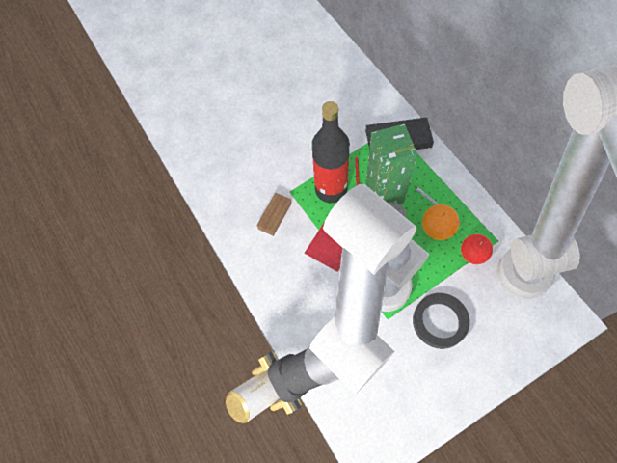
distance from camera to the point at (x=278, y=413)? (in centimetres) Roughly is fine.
189
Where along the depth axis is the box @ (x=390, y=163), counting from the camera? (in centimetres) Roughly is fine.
98
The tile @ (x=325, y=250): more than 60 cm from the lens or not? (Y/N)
Y.
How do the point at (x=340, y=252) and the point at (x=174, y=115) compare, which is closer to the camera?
point at (x=340, y=252)
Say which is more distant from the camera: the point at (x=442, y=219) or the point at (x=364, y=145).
point at (x=364, y=145)
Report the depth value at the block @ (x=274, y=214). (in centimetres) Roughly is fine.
114
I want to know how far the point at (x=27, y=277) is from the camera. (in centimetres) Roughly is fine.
216
